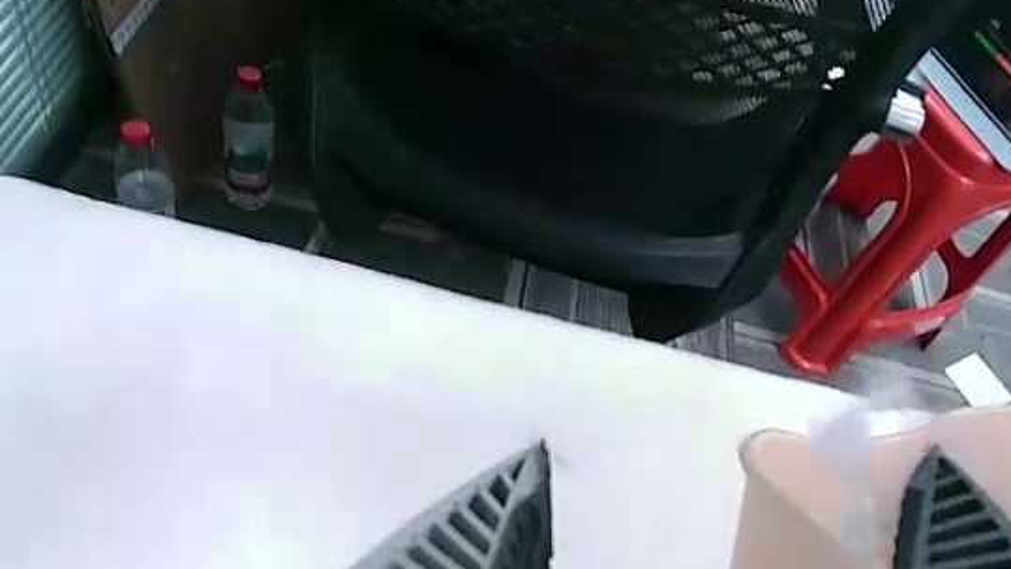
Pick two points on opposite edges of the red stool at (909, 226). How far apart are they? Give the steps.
Physical size ≈ 36.8 cm
Opposite edges: (792, 363), (981, 144)
Apparent size = √((981 − 792)² + (363 − 144)²) = 289 px
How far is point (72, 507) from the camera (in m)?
0.26
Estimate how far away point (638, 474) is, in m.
0.33
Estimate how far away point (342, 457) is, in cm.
29.9
